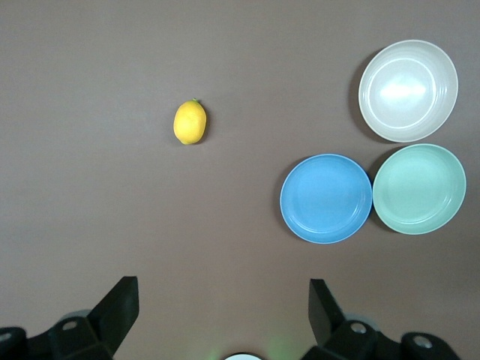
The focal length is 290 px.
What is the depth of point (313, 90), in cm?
60.5
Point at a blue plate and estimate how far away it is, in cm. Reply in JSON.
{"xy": [325, 195], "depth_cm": 63.7}
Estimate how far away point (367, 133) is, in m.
0.62
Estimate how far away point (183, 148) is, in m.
0.63
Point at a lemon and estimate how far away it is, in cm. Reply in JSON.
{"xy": [190, 116], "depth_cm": 56.4}
